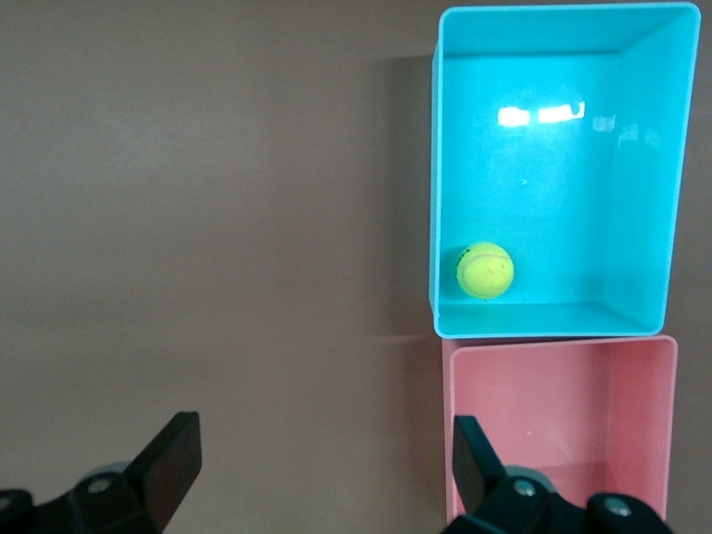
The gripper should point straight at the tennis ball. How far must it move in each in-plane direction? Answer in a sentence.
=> Aiming the tool tip at the tennis ball without moving forward requires 15.5 cm right and 2.4 cm up.
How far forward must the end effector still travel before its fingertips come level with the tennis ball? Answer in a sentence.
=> Looking down the gripper's axis, the fingertips are behind the tennis ball by 32.0 cm.
